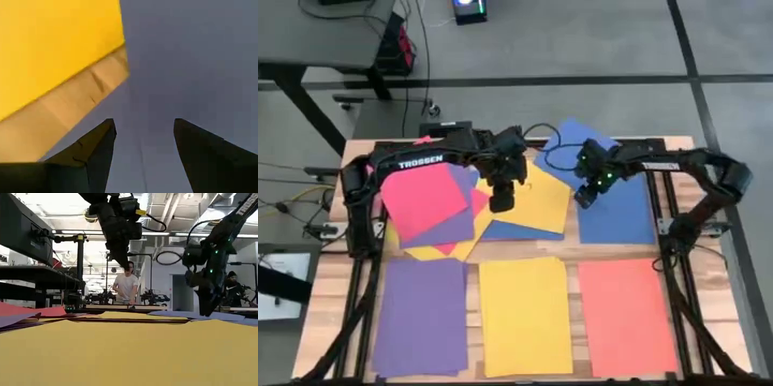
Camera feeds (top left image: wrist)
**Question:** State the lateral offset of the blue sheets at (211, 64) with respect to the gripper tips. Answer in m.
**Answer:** 0.042 m right.

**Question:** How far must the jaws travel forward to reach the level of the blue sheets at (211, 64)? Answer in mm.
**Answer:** Around 16 mm.

